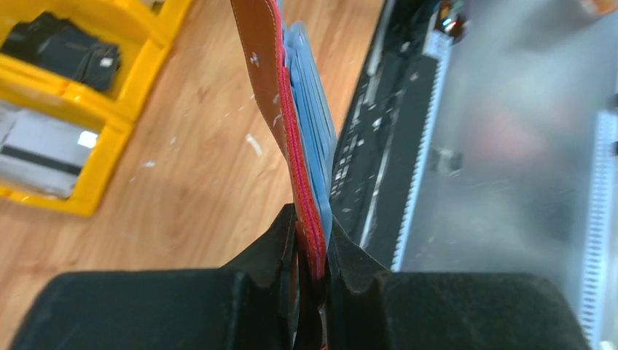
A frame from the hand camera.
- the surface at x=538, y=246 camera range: 20.5in
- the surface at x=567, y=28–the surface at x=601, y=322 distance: 21.7in
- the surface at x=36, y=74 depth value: 12.6in
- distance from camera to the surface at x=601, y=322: 20.7in
